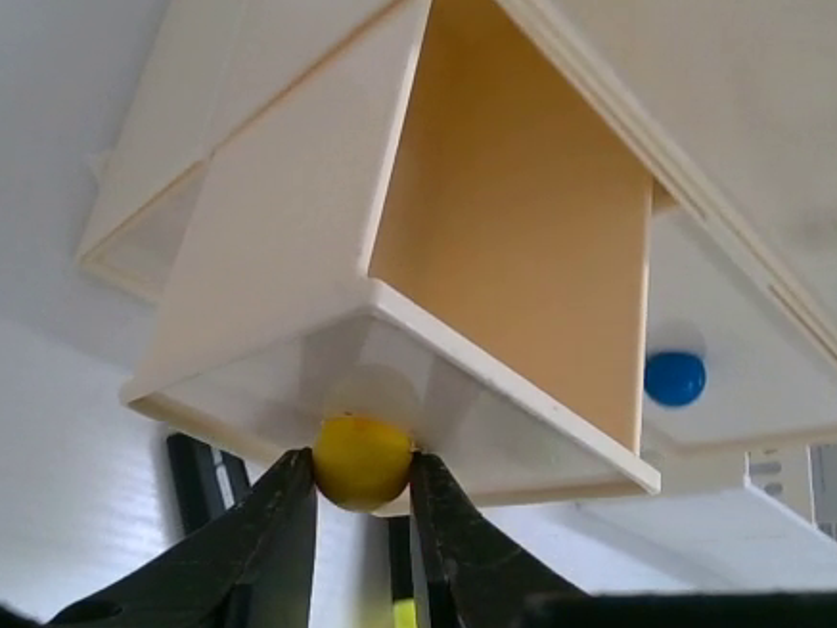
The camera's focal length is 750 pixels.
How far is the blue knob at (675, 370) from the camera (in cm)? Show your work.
Real size ≈ 1.7 cm
Opposite edges: (675, 351), (675, 406)
Size in pixels = 406 − 351 = 55 px
Depth = focal length × real size ÷ size in pixels = 750 × 1.7 ÷ 55 = 23.2 cm
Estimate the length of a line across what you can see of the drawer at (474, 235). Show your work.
Real size ≈ 9.6 cm
Opposite edges: (203, 183), (643, 268)
Size in pixels = √((643 − 203)² + (268 − 183)²) = 448 px
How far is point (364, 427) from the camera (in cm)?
13.3
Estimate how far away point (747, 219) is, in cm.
16.8
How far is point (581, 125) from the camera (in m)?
0.18
